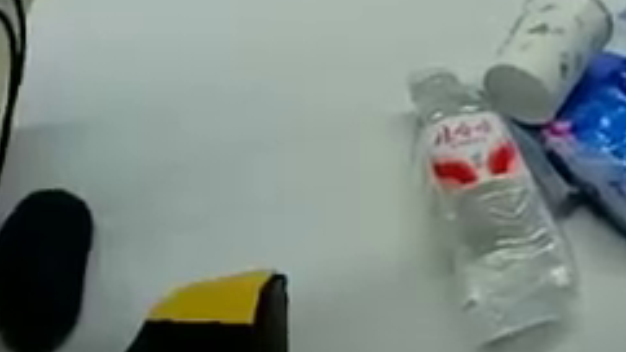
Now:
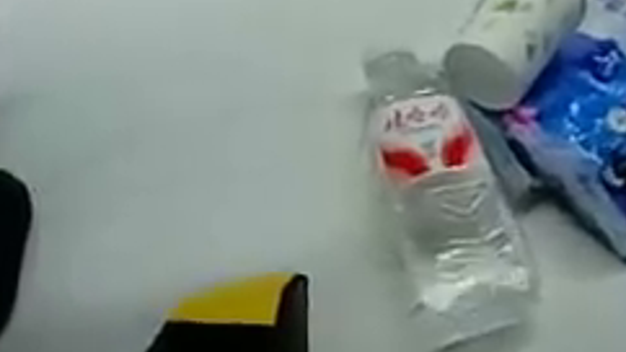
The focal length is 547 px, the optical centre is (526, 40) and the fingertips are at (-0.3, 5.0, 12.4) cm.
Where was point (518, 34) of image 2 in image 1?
[552, 55]
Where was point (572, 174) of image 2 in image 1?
[606, 181]
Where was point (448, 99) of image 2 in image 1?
[491, 115]
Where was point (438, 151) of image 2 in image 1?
[484, 162]
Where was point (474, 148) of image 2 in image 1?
[517, 159]
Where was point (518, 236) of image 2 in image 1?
[559, 237]
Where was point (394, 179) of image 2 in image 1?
[446, 188]
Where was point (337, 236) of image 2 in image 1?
[391, 243]
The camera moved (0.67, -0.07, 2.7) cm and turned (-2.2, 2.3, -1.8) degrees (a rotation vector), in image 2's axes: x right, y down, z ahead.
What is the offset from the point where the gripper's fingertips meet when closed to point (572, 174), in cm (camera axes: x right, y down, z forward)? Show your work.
Same point in image 1: (606, 181)
Lens distortion: too large to triangulate
Depth by eye ≈ 28.1 cm
Right of the camera ≈ 2.5 cm
Down from the camera ≈ 7.1 cm
From the fingertips = (right, down, depth) − fingertips = (2.5, 7.1, 28.1) − (-0.3, 5.0, 12.4) = (2.8, 2.1, 15.7) cm
If I closed now, would that point be between the fingertips? no
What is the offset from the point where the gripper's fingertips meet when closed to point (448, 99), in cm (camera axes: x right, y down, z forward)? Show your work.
Same point in image 1: (491, 115)
Lens distortion: small
With the camera's turn undone = (491, 115) rotated by (2.2, -2.3, 1.8) degrees = (467, 92)
Shift in x = 467 − 448 = 19 px
Pixels from centre = 467 − 526 = -59 px
Depth = (focal length × move right − pixels from centre × move ahead) / shift = (547 × 0.67 − (-59) × 2.7) / 19 = (366.49 − (-159.3)) / 19 = 525.79 / 19 = 27.7 cm
Right of the camera = (x − centre x) × depth / focal length = (448 − 526) × 27.7 / 547 = -3.9 cm
Down from the camera = (y − centre y) × depth / focal length = (99 − 40) × 27.7 / 547 = 3.0 cm
From the fingertips = (right, down, depth) − fingertips = (-3.9, 3.0, 27.7) − (-0.3, 5.0, 12.4) = (-3.6, -2.0, 15.3) cm
If I closed now, would that point be between the fingertips? no
